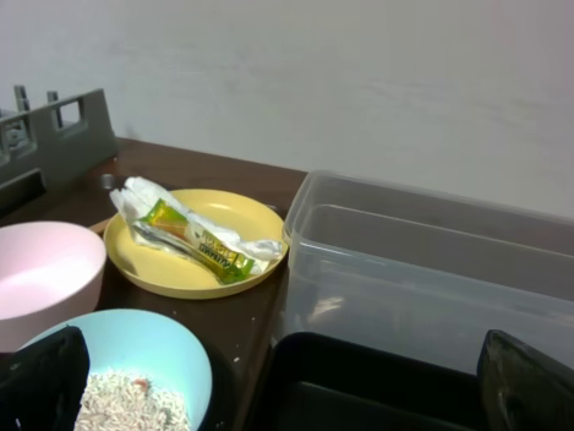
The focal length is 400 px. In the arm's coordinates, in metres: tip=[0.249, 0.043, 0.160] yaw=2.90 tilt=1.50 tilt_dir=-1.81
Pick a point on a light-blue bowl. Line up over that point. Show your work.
Light-blue bowl: pixel (138, 342)
Going straight down, the gripper lands: below the picture
Offset right in the picture ≈ -0.089 m
Offset up in the picture ≈ 0.131 m
Picture right, in the arm's axes = (cos(yaw), sin(yaw)) = (cos(2.90), sin(2.90)) = (-0.971, 0.239)
Picture up, in the arm's axes = (-sin(yaw), cos(yaw)) = (-0.239, -0.971)
Move = offset right * picture right + offset up * picture up = -0.089 * (-0.971, 0.239) + 0.131 * (-0.239, -0.971) = (0.055, -0.148) m
Target = tip + move = (0.249, 0.043) + (0.055, -0.148) = (0.304, -0.105) m
Distance to move = sqrt(0.055^2 + (-0.148)^2) = 0.158 m
Lined up before the move (within 0.02 m)? 0.158 >= 0.02, so no
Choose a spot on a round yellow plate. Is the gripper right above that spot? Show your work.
Round yellow plate: pixel (160, 271)
Going straight down, the gripper lands: below the picture
Offset right in the picture ≈ -0.105 m
Offset up in the picture ≈ 0.244 m
Picture right, in the arm's axes = (cos(yaw), sin(yaw)) = (cos(2.90), sin(2.90)) = (-0.971, 0.239)
Picture up, in the arm's axes = (-sin(yaw), cos(yaw)) = (-0.239, -0.971)
Move = offset right * picture right + offset up * picture up = -0.105 * (-0.971, 0.239) + 0.244 * (-0.239, -0.971) = (0.044, -0.262) m
Target = tip + move = (0.249, 0.043) + (0.044, -0.262) = (0.293, -0.219) m
Distance to move = sqrt(0.044^2 + (-0.262)^2) = 0.266 m
Lined up (within 0.02 m)? 0.266 >= 0.02, so no
